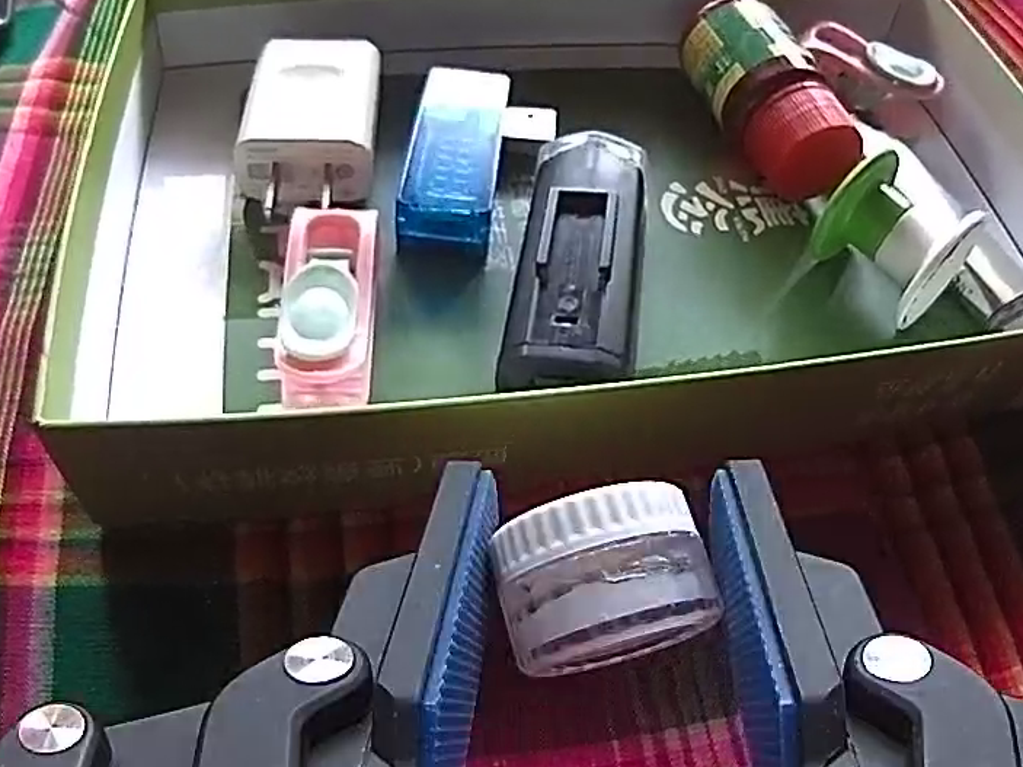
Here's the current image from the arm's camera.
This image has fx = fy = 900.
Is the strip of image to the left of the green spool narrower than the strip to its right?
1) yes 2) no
2
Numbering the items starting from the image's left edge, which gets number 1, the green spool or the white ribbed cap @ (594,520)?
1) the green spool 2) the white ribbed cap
2
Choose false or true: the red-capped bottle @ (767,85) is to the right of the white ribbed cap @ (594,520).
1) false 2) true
2
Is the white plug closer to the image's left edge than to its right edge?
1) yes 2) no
1
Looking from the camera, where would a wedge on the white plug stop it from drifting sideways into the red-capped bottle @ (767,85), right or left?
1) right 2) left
1
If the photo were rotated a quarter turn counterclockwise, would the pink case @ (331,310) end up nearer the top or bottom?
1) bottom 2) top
1
